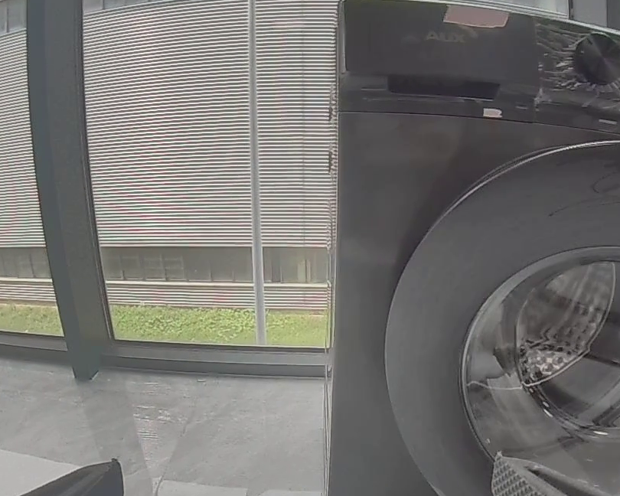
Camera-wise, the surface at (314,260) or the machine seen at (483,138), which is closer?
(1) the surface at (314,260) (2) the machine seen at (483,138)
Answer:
2
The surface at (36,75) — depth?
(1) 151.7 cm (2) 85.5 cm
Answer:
2
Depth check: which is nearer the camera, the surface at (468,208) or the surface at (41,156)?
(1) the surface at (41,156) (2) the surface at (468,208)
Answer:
2
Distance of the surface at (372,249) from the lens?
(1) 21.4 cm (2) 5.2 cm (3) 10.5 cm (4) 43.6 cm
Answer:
4
